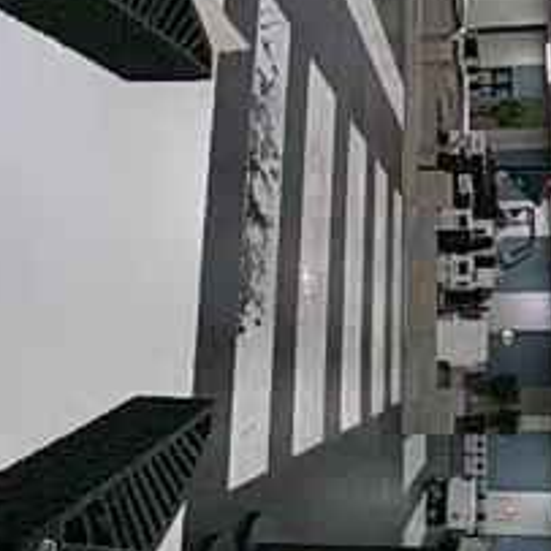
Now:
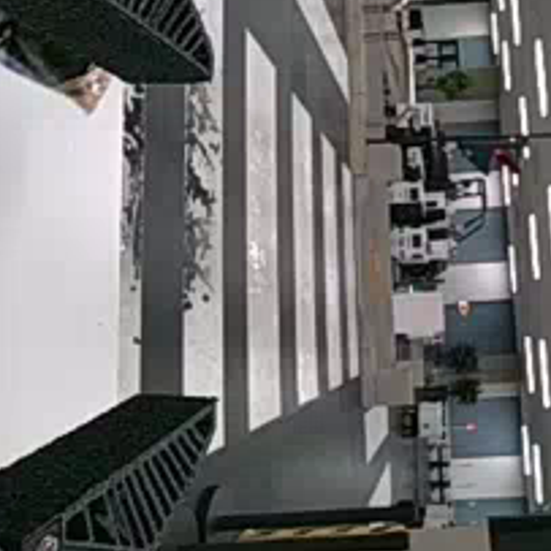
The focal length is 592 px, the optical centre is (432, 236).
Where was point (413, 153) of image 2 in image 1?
[464, 180]
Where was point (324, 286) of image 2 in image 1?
[371, 311]
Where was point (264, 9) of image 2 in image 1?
[328, 39]
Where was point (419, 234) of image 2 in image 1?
[466, 261]
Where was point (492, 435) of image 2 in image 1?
[531, 469]
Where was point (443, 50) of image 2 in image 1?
[497, 78]
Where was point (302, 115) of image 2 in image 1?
[358, 142]
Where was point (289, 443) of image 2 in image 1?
[330, 470]
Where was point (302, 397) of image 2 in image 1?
[345, 423]
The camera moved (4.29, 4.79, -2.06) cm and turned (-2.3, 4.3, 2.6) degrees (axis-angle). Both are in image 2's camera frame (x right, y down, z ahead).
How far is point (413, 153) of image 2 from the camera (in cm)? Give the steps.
Same point in image 1: (464, 180)
Lens distortion: small
With the camera's turn undone = (464, 180) rotated by (2.3, -4.3, -2.6) degrees = (416, 156)
Parallax in x = 416 - 413 = 3 px, too small to triangulate
Depth ≈ 941.2 cm
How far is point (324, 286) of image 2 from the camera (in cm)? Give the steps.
Same point in image 1: (371, 311)
Lens distortion: small
With the camera's turn undone = (371, 311) rotated by (2.3, -4.3, -2.6) degrees = (329, 291)
Parallax in x = 329 - 324 = 5 px, too small to triangulate
Depth ≈ 497.8 cm
